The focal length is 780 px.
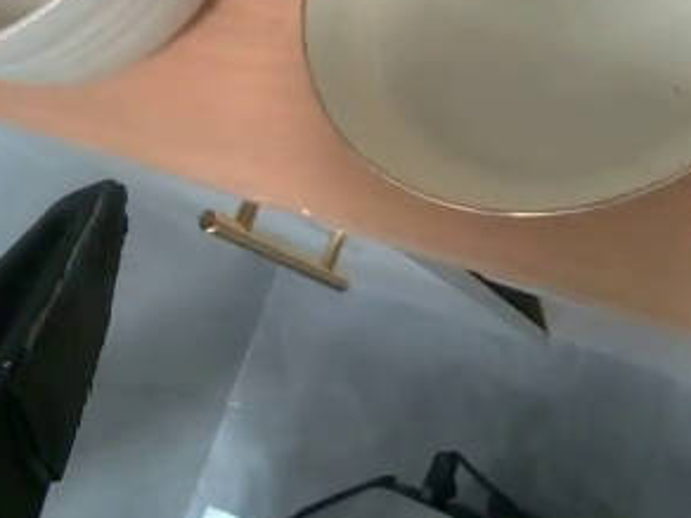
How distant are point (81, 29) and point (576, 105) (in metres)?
0.160

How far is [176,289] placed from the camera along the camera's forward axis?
936 mm

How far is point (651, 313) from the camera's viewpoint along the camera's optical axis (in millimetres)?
212

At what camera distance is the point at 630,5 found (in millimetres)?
233

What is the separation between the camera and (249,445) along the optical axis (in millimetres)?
1087

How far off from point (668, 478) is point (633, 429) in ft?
0.204

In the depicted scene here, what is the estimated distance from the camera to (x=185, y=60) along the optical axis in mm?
301

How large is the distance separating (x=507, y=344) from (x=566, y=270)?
0.735 m

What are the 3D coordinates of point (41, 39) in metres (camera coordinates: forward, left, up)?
(0.244, 0.097, 0.070)

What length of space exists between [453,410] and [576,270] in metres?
0.763

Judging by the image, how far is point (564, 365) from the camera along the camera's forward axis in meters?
0.906

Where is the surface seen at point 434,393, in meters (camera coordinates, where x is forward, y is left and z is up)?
(0.974, -0.112, -0.168)

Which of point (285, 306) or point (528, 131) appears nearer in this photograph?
point (528, 131)

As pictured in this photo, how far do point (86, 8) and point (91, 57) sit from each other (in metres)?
0.028

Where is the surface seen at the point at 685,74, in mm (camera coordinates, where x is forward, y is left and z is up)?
(224, -101, 55)

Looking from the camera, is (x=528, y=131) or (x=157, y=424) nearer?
(x=528, y=131)

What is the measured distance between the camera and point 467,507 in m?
0.748

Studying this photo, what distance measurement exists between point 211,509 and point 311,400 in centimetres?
21.8

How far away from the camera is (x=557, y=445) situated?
2.957 ft

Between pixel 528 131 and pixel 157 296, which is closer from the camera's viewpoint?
pixel 528 131

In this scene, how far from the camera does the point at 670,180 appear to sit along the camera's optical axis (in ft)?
0.650
